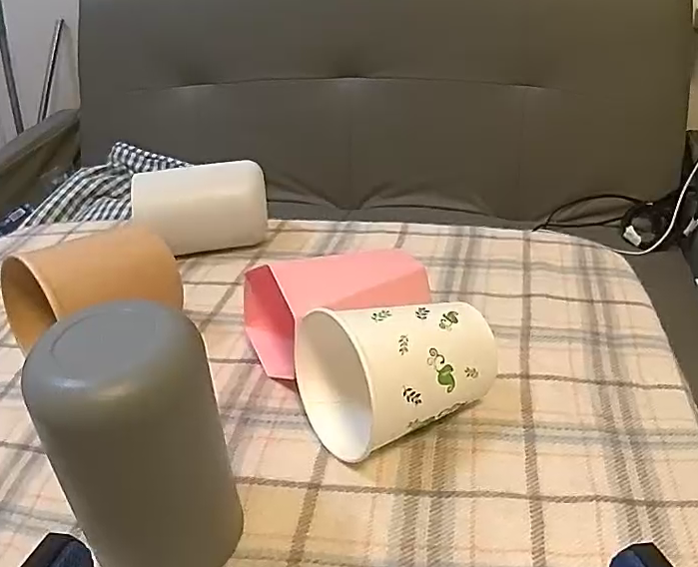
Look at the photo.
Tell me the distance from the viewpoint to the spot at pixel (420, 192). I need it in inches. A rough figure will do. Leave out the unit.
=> 42
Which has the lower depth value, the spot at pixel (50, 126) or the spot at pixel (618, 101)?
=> spot at pixel (618, 101)
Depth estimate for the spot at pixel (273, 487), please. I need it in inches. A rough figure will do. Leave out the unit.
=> 11
